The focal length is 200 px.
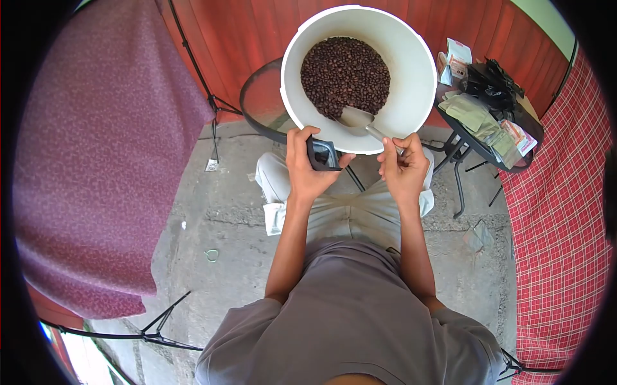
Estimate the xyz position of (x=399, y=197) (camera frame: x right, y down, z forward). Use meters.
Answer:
(0.129, 0.005, 0.285)

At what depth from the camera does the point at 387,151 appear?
0.285 m

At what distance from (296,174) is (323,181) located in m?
0.046

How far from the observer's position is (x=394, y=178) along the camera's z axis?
0.280 metres

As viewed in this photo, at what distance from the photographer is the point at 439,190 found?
1.074 meters

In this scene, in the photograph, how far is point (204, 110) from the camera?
1005 mm

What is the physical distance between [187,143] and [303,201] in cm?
94.5

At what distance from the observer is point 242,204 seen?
45.28 inches

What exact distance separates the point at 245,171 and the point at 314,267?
1026mm

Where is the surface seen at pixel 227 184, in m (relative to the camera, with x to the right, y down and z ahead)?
(-0.566, -0.057, 1.193)

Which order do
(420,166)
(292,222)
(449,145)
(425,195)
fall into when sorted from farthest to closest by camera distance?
(449,145) > (425,195) > (292,222) > (420,166)

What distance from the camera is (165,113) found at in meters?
0.698

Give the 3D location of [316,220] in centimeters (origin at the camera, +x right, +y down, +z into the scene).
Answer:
(0.4, 6.7, 48.1)

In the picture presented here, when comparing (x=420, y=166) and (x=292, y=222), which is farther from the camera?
(x=292, y=222)

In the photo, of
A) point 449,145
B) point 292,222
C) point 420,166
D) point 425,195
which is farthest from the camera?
point 449,145

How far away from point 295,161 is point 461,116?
1.696ft

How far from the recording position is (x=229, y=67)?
1.015 m

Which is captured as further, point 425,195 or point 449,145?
point 449,145

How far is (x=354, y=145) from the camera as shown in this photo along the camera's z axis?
0.333 metres

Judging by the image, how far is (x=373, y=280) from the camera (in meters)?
0.320

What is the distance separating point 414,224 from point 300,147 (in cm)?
21.9

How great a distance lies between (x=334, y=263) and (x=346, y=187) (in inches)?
32.35
